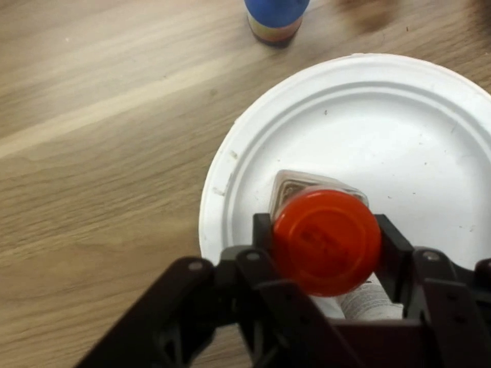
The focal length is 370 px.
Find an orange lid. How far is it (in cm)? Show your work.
Pixel: (326, 229)
Edge pixels: (323, 296), (329, 190)
Apparent size = √((329 - 323)² + (296 - 190)²) = 106 px
True size ≈ 4.2 cm
Distance from the camera = focal length · true size / apparent size = 370 · 4.2 / 106 = 14.7 cm
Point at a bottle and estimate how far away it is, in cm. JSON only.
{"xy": [274, 14], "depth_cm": 17.7}
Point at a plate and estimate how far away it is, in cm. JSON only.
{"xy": [376, 120], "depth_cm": 24.7}
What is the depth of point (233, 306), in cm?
11.8
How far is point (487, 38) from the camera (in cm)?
23.7
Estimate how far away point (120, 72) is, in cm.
25.0
